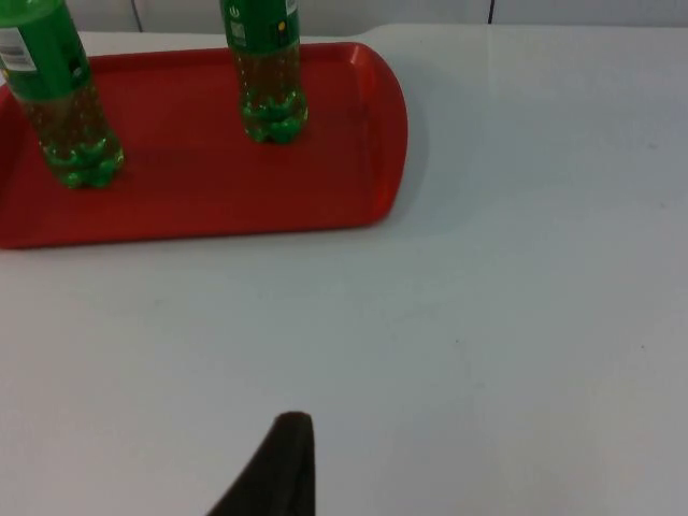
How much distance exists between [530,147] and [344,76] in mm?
198

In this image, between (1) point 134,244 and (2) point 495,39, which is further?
(2) point 495,39

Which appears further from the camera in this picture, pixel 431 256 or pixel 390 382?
pixel 431 256

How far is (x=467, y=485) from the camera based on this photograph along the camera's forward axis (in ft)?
1.280

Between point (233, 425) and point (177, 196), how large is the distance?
0.727ft

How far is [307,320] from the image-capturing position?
471 millimetres

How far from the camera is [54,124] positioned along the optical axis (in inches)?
20.11

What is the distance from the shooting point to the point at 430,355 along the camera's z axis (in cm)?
44.8

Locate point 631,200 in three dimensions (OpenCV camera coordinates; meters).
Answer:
(0.233, -0.062, 0.534)

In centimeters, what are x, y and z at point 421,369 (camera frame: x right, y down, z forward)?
(5.3, 6.2, 44.1)

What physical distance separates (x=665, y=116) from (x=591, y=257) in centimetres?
19.6

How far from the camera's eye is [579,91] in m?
0.627

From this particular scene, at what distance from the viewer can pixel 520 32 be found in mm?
696

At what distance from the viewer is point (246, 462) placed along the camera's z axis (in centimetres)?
40.6

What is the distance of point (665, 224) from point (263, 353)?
1.070 ft

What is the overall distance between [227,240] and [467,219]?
19.3 centimetres

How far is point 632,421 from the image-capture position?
16.21 inches

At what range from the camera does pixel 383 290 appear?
485 millimetres

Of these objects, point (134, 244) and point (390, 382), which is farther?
point (134, 244)

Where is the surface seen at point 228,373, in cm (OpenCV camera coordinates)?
(-7.8, 6.6, 44.6)

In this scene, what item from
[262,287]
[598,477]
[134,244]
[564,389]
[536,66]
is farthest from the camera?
[536,66]

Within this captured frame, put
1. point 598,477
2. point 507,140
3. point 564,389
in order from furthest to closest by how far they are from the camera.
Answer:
point 507,140 → point 564,389 → point 598,477
